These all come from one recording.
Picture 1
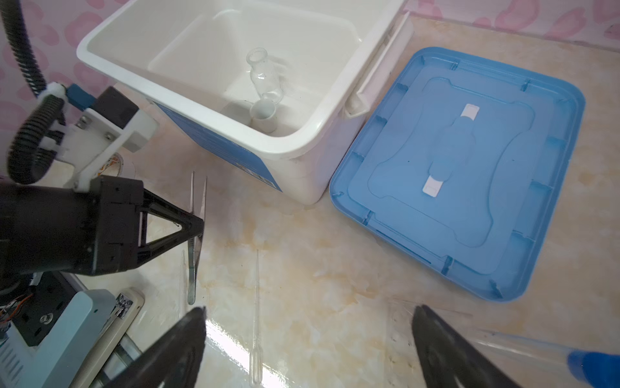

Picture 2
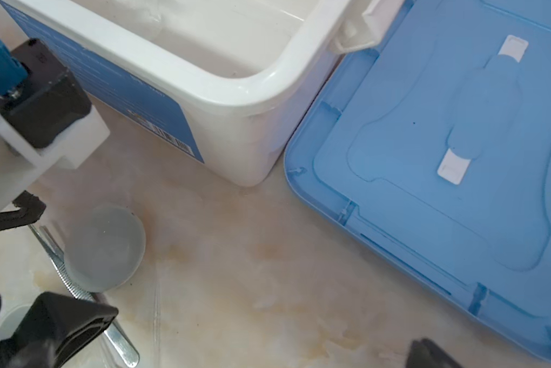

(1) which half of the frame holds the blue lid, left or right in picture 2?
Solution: Right.
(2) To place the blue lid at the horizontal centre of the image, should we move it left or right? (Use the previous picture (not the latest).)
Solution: Left.
